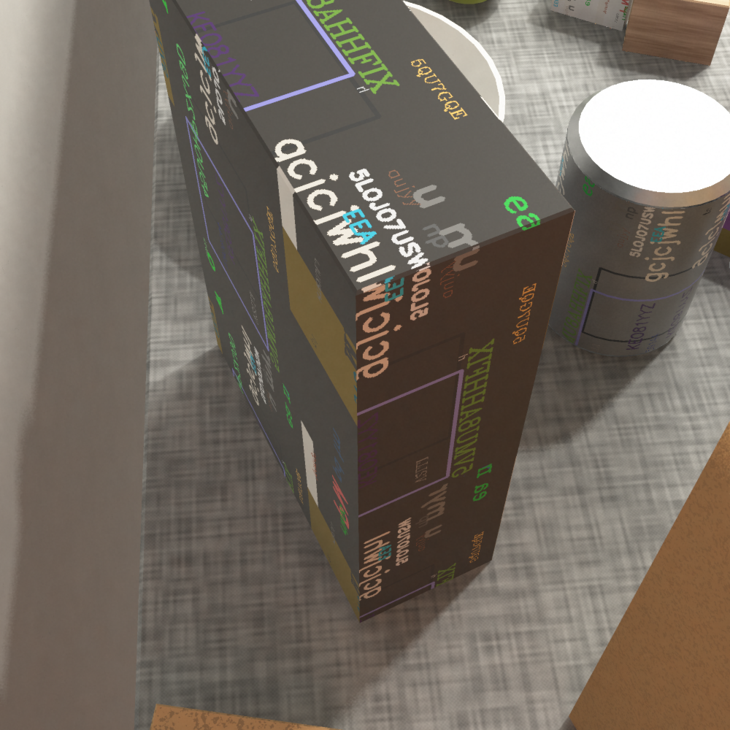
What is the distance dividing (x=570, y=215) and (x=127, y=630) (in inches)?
32.08

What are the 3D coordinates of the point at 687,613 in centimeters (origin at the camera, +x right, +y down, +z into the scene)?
(8.5, 6.6, 27.8)

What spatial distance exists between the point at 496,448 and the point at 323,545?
0.366 feet

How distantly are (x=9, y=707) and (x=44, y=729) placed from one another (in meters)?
0.080

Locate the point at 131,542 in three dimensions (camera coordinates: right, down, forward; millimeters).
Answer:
(-229, 174, 1030)

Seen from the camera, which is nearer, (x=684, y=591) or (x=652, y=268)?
(x=684, y=591)

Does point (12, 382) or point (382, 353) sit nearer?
point (382, 353)

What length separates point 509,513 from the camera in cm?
45.3

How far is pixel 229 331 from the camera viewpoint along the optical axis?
45.3 cm

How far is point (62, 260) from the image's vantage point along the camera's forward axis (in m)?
0.827

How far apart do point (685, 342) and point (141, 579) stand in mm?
275

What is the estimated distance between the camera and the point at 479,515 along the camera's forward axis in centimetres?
39.4

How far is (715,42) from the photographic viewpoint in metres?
0.604

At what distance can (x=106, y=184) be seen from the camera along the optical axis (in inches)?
40.95

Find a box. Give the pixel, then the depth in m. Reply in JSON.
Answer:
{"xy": [366, 271], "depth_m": 0.252}

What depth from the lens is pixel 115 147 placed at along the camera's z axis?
3.645 feet

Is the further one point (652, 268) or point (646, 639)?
point (652, 268)

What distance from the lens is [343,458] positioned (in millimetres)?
333
